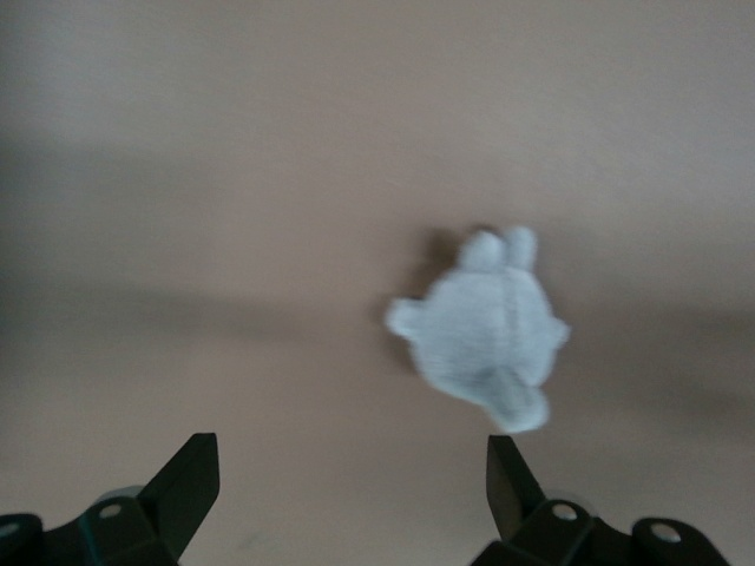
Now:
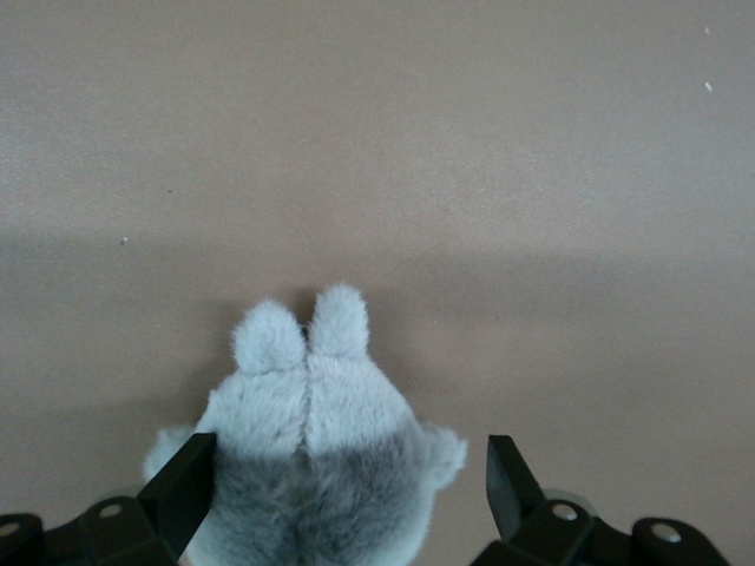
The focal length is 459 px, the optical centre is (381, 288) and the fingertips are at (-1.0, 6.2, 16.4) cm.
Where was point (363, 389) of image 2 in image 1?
[533, 288]
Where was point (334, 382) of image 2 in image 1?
[520, 282]
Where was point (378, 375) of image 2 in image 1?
[537, 282]
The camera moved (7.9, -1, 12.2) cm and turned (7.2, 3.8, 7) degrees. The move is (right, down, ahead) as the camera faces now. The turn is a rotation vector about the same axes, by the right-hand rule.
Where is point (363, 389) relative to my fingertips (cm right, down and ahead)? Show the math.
Match in image 1: (533, 288)
Lens distortion: small
Without the rotation = (533, 288) rotated by (-7.2, -3.8, -7) degrees = (503, 329)
Disparity in x = 503 - 363 = 140 px
Pixels from centre = 503 - 381 = 122 px
Depth = (focal length × move right - pixels from centre × move ahead) / disparity = (459 × 7.9 - 122 × 12.2) / 140 = (3626.1 - 1488.4) / 140 = 2137.7 / 140 = 15.3 cm
Right of the camera = (x - centre x) × depth / focal length = (363 - 381) × 15.3 / 459 = -0.6 cm
Down from the camera = (y - centre y) × depth / focal length = (389 - 288) × 15.3 / 459 = 3.4 cm
Offset = (right, down, depth) - fingertips = (-0.6, 3.4, 15.3) - (-1.0, 6.2, 16.4) = (0.4, -2.8, -1.1) cm
Would closing now pinch that exact spot? no
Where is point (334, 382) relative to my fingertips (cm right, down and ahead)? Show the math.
Match in image 1: (520, 282)
Lens distortion: small
Without the rotation = (520, 282) rotated by (-7.2, -3.8, -7) degrees = (490, 324)
Disparity in x = 490 - 334 = 156 px
Pixels from centre = 490 - 381 = 109 px
Depth = (focal length × move right - pixels from centre × move ahead) / disparity = (459 × 7.9 - 109 × 12.2) / 156 = (3626.1 - 1329.8) / 156 = 2296.3 / 156 = 14.7 cm
Right of the camera = (x - centre x) × depth / focal length = (334 - 381) × 14.7 / 459 = -1.5 cm
Down from the camera = (y - centre y) × depth / focal length = (382 - 288) × 14.7 / 459 = 3.0 cm
Offset = (right, down, depth) - fingertips = (-1.5, 3.0, 14.7) - (-1.0, 6.2, 16.4) = (-0.5, -3.2, -1.7) cm
Would closing now pinch that exact spot? no
